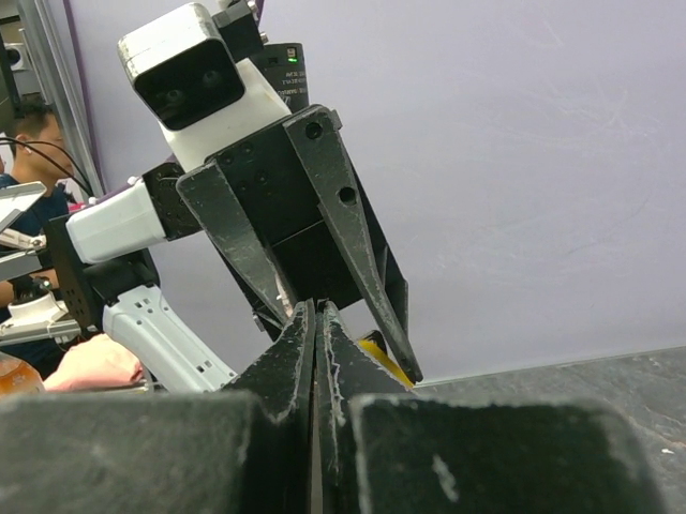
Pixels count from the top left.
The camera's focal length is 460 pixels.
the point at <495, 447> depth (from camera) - 3.2 centimeters.
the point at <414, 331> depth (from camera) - 76.9 centimeters.
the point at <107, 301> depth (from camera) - 48.0 centimeters.
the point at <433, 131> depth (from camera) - 67.0 centimeters.
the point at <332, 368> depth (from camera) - 9.0 centimeters.
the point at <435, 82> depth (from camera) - 64.9 centimeters.
